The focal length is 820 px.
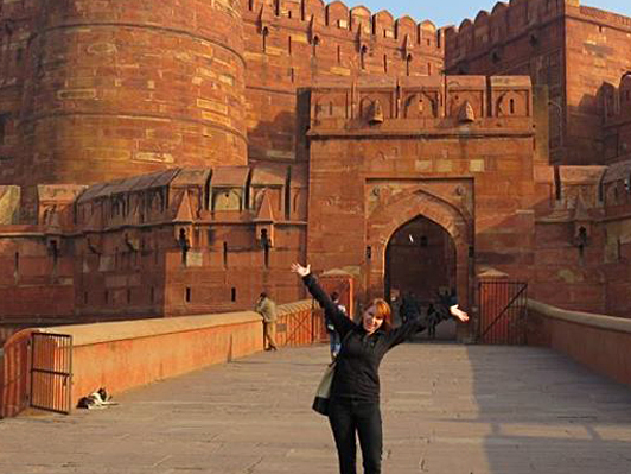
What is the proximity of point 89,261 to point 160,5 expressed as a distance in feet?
28.5

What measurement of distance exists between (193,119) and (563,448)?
859 inches

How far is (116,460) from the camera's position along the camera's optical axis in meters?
5.47

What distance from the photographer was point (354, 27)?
33.6 meters

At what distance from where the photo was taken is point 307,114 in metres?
19.2

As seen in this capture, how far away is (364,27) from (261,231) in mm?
17908

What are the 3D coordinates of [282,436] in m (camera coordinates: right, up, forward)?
(-0.24, -1.53, 6.31)

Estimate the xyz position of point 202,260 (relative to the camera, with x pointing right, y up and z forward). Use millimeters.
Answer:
(-2527, -545, 18983)

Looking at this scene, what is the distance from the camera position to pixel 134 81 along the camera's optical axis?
25312 millimetres

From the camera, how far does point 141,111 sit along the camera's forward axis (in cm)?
2532

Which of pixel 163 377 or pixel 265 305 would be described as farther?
pixel 265 305

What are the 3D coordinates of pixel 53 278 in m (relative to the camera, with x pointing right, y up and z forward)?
(-6.59, -1.07, 21.78)

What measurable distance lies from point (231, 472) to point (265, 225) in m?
13.5

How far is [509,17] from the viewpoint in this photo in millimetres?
30070

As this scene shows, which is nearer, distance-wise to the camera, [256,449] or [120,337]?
[256,449]

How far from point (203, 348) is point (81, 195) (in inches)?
446

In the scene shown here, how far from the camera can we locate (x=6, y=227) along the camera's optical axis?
2198cm

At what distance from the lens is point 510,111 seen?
59.8ft

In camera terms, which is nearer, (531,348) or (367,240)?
(531,348)

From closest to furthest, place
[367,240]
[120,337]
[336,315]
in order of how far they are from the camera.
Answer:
[336,315]
[120,337]
[367,240]

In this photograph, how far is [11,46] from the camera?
31148 millimetres

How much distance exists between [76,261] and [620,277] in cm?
1339

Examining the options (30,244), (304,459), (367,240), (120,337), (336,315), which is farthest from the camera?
(30,244)
